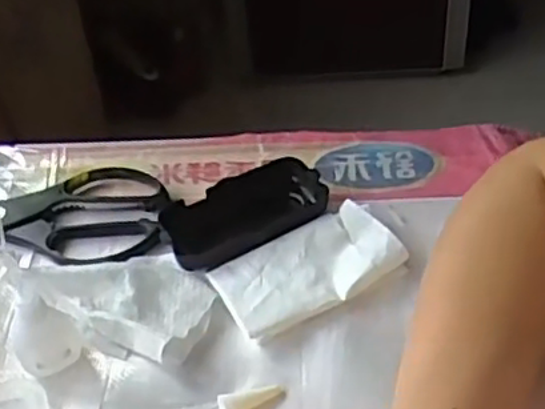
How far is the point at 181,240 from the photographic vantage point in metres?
0.506

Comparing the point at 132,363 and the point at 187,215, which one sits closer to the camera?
the point at 132,363

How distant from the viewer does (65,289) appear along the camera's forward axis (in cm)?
48.8

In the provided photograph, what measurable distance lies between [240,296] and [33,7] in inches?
55.62

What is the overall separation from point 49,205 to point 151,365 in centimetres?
16.4

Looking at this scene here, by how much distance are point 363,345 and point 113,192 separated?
216 mm

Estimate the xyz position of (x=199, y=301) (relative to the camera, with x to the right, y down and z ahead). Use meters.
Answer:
(-0.045, 0.059, 0.484)

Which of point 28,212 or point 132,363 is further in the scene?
point 28,212

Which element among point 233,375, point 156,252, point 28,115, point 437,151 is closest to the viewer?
point 233,375

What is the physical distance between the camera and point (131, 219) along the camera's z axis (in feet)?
1.800

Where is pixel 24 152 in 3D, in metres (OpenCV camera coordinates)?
(-0.196, -0.041, 0.622)

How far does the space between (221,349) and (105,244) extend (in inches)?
4.92

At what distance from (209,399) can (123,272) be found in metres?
0.098

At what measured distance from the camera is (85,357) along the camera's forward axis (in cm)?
48.3

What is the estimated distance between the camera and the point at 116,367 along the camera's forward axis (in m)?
0.477

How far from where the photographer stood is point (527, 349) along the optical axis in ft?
1.279

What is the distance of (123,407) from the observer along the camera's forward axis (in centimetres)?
44.5

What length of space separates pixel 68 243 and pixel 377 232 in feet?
0.690

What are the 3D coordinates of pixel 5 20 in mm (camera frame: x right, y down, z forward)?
(-580, -400, 1716)

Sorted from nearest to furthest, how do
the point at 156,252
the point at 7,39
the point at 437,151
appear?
1. the point at 156,252
2. the point at 437,151
3. the point at 7,39

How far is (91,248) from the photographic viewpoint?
542 millimetres

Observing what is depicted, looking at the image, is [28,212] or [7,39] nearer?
[28,212]

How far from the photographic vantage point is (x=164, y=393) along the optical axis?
0.449 metres
